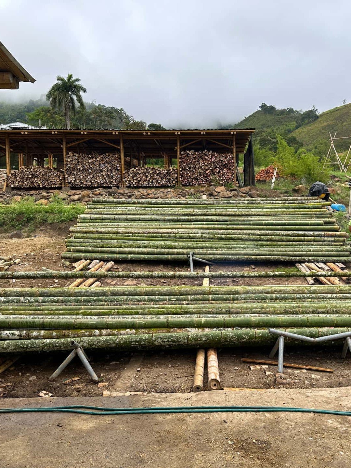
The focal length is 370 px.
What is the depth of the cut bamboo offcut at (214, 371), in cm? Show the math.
Edge pixels: (209, 348), (214, 389)
True span ≈ 38.8 cm
Apparent span = √((214 − 209)² + (389 − 348)²) = 41 px
Depth = focal length × true span ÷ apparent span = 370 × 38.8 ÷ 41 = 350.1 cm
